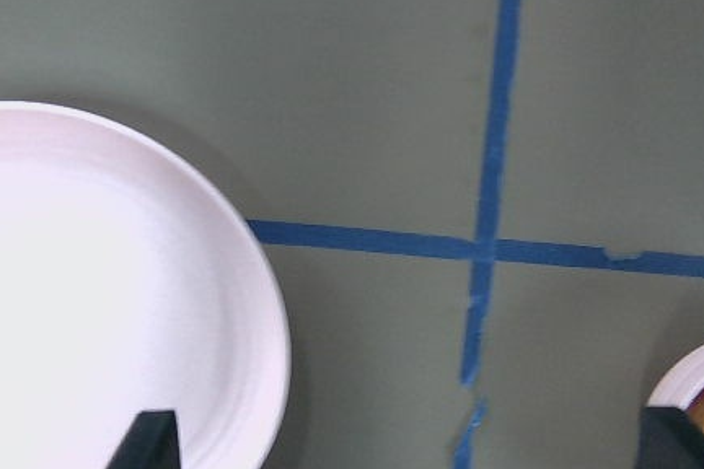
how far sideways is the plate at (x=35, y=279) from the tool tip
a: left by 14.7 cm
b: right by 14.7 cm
a: left by 14.7 cm
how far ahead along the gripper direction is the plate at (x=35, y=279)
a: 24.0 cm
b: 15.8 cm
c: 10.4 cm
b: 15.8 cm
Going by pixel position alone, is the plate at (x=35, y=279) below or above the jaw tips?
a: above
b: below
a: above
